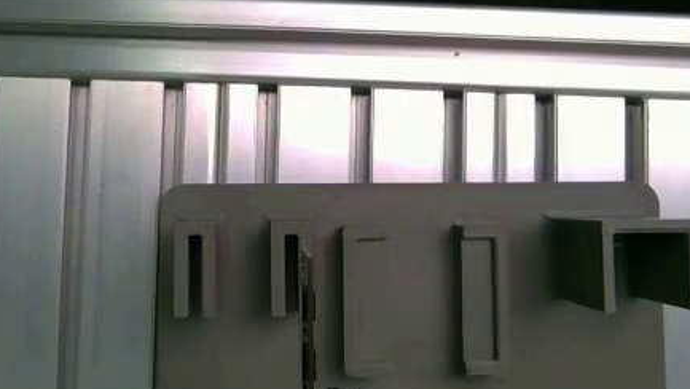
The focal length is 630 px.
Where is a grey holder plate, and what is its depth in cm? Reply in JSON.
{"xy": [491, 318], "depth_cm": 24.8}
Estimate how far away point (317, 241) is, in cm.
25.7
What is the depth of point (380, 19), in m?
0.27
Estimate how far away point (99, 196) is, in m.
0.26
